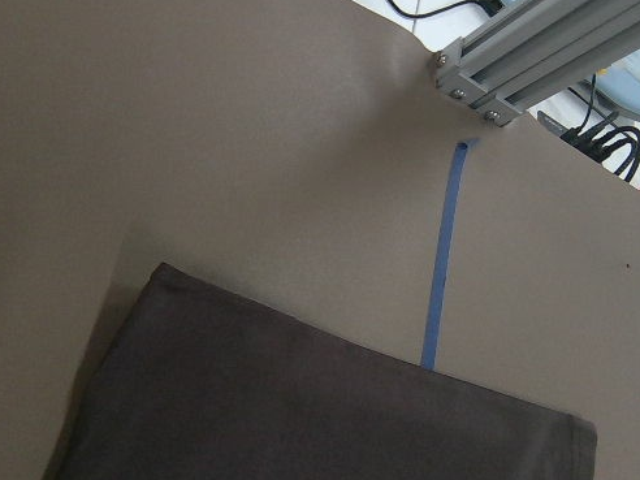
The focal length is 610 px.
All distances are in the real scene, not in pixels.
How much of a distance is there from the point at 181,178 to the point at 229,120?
0.047 meters

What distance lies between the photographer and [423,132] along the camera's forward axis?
40.4 centimetres

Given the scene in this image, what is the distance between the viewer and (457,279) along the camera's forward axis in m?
0.388

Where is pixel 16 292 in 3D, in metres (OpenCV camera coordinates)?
(-0.129, 0.022, 0.257)

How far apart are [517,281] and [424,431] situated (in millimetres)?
131

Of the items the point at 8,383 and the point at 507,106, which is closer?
the point at 8,383

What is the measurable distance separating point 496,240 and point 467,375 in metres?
0.098

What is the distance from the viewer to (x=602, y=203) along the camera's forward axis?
49.2cm

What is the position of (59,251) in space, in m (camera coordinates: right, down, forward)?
(-0.116, 0.005, 0.270)

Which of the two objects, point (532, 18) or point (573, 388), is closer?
point (532, 18)

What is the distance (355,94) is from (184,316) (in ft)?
0.599

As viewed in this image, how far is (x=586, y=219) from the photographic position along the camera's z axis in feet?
1.555

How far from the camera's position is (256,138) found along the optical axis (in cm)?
33.7

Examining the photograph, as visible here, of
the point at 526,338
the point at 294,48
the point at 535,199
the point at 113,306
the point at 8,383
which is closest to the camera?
the point at 8,383

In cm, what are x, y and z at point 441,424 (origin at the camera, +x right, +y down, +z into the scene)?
(7.0, 10.7, 35.3)

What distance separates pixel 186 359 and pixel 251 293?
0.048 metres

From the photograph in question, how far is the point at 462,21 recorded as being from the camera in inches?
24.64

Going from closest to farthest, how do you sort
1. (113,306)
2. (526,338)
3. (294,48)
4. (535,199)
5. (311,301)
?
(113,306) → (311,301) → (294,48) → (526,338) → (535,199)

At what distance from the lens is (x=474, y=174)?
1.379 ft

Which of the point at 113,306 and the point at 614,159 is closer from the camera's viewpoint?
the point at 113,306

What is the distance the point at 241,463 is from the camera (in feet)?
0.940

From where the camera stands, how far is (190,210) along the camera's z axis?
1.005ft

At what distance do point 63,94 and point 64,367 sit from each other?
128mm
